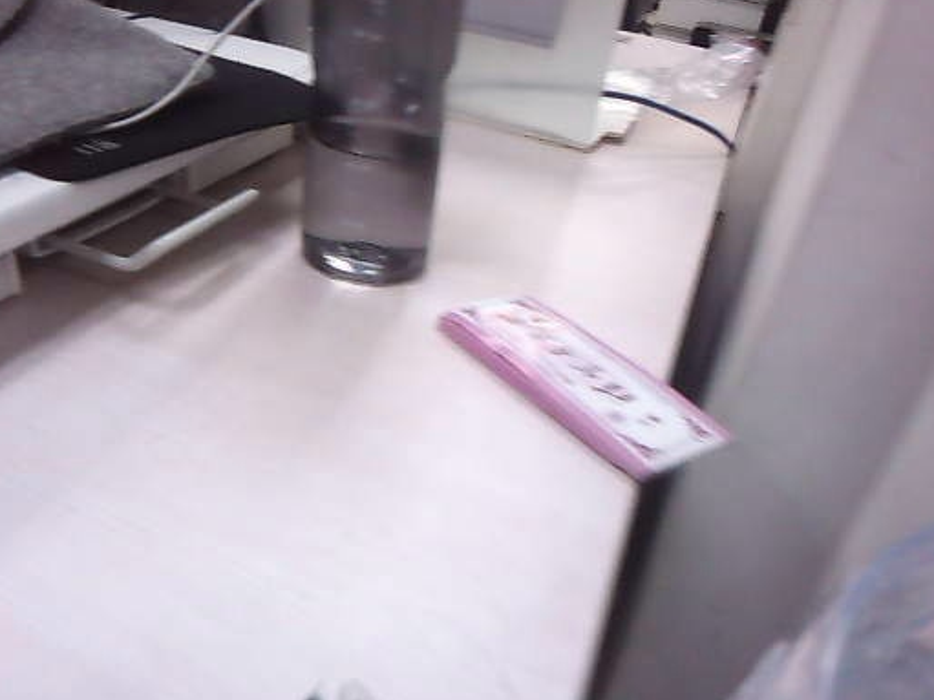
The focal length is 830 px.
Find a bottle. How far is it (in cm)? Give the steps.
Position in the image: (386, 2)
Edge pixels: (315, 101), (442, 119)
Size in pixels = sqrt((442 - 315)^2 + (119 - 101)^2) = 128 px
Physical size: about 6.2 cm
Distance from the camera = focal length * physical size / size in pixels = 830 * 6.2 / 128 = 40.2 cm
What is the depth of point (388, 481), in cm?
31.1
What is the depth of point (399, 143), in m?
0.402
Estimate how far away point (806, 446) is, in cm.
39.6
